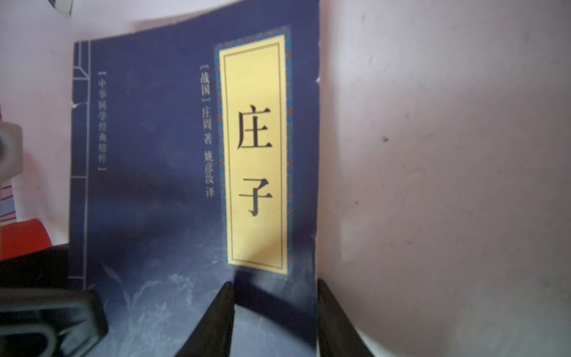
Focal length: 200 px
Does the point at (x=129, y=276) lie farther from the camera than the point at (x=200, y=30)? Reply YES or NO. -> YES
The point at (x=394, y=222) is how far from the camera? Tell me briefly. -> Its depth is about 8.2 cm.
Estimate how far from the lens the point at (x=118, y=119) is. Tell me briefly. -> Somewhere near 11.4 cm.
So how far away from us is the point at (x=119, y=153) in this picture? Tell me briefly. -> Approximately 11.5 cm.
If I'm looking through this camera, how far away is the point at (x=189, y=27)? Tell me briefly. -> It's about 9.8 cm away.
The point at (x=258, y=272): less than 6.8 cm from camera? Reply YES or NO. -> NO
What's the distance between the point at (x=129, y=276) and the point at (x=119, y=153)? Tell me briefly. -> Looks like 7.0 cm.
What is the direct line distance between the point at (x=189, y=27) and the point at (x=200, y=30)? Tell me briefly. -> My estimate is 0.7 cm.
